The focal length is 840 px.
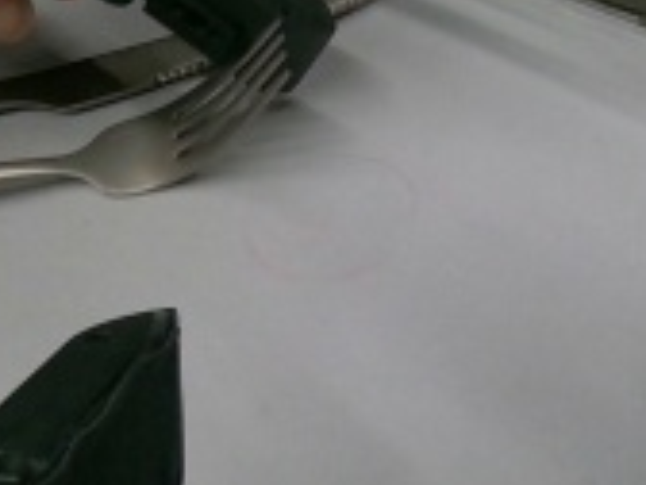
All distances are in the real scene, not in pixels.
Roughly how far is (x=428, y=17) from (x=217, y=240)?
0.305 feet

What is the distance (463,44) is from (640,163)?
6.5 centimetres

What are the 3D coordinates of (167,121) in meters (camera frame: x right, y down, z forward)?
(-0.038, -0.030, 0.216)

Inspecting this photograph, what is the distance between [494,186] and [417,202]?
17 millimetres

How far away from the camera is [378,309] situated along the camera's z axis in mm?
167

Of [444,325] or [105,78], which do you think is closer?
[444,325]

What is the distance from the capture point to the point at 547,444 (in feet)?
0.453

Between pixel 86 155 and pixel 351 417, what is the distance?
0.108 m

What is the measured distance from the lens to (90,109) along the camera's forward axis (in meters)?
0.235

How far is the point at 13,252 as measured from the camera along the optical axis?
203 millimetres

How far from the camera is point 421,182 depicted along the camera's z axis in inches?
7.45

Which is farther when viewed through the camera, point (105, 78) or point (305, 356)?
point (105, 78)

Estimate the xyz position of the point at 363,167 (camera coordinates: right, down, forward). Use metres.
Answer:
(0.010, -0.017, 0.197)

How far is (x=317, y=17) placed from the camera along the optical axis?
201 mm

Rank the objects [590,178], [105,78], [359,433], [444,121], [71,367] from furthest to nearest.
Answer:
[105,78] → [444,121] → [590,178] → [359,433] → [71,367]

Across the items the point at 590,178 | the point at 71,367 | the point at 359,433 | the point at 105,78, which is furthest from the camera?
the point at 105,78

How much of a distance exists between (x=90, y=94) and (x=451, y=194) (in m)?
0.109

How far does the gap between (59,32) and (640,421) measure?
21.1 cm

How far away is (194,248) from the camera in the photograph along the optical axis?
0.191m

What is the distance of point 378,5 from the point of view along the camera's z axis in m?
0.244

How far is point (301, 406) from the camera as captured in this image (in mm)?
155

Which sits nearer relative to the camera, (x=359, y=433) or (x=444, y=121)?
(x=359, y=433)

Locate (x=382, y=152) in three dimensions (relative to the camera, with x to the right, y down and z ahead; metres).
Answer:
(0.015, -0.021, 0.200)
